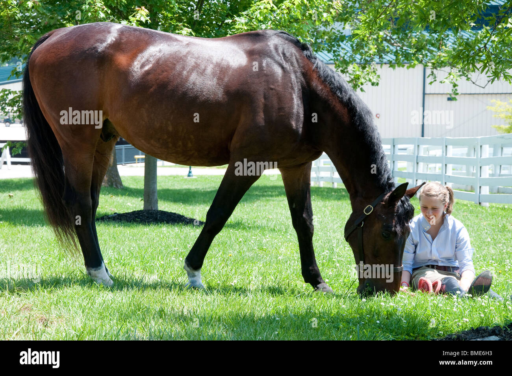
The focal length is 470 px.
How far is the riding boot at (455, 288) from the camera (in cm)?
430.1
